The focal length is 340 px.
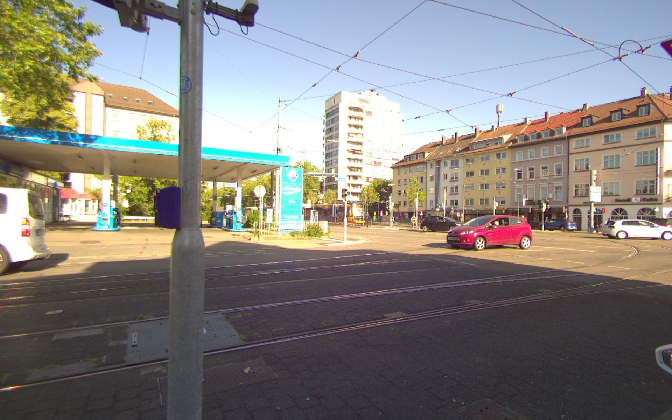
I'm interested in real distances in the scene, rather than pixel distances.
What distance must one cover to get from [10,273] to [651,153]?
62.5 m

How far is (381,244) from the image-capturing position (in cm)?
1571

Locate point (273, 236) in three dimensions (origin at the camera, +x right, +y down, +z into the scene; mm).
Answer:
(-3452, 1240, 18334)

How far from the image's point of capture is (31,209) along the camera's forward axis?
768 centimetres

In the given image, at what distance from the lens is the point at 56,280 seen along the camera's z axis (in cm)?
662

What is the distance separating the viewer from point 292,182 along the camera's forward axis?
1992 cm

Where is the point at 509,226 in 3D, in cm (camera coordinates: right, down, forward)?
(743, 57, 1499)

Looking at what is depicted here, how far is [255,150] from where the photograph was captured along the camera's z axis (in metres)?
23.0

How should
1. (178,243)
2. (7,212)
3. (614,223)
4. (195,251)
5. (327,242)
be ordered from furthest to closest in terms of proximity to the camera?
1. (614,223)
2. (327,242)
3. (178,243)
4. (195,251)
5. (7,212)

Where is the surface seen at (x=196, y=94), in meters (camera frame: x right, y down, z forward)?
(-0.70, -0.56, 1.70)

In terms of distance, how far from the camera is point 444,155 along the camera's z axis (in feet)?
248

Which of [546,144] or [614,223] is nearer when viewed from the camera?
[614,223]

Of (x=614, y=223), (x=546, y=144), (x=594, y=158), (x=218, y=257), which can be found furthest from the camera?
(x=546, y=144)

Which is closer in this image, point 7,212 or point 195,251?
point 7,212

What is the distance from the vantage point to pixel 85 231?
18.0m

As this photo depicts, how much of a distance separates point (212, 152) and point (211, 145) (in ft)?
1.46

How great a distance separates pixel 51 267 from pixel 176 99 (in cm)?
943

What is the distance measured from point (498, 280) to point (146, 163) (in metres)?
26.5

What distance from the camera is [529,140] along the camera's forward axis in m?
59.6

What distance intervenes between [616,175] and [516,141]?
16408 millimetres

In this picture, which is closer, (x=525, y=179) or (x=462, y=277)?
(x=462, y=277)

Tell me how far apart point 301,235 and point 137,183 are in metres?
40.4

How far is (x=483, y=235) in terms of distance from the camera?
14613 millimetres
